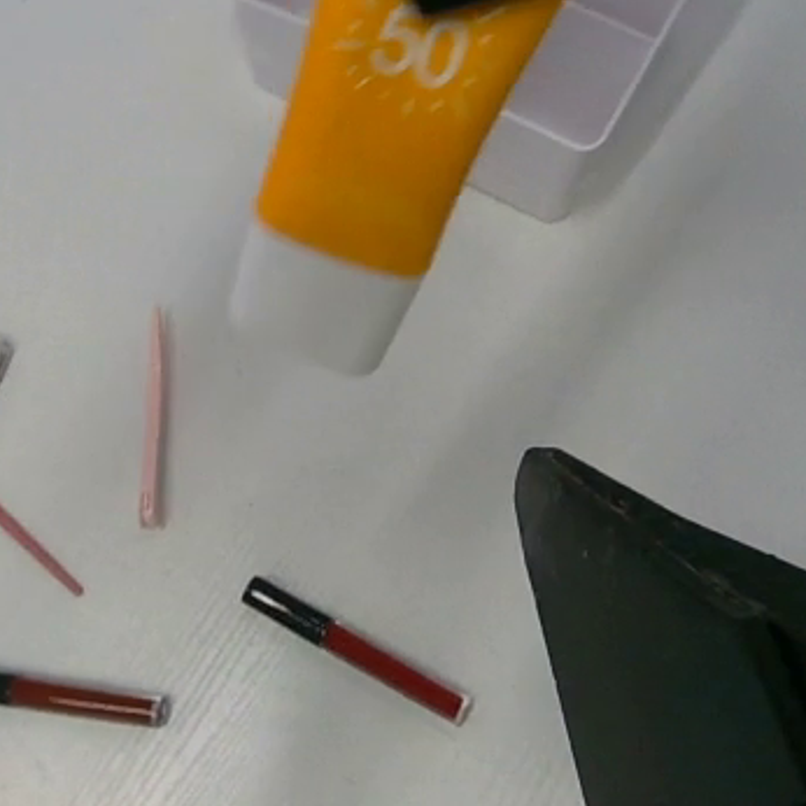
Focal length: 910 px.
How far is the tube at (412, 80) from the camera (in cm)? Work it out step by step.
Actual span: about 3.5 cm
Endpoints: (304, 53), (503, 104)
Apparent span = sqrt((503 - 304)^2 + (104 - 53)^2) = 205 px
Distance = focal length * actual span / apparent span = 910 * 3.5 / 205 = 15.5 cm
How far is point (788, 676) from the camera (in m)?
0.07
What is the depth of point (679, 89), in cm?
46.4
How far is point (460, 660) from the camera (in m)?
0.38
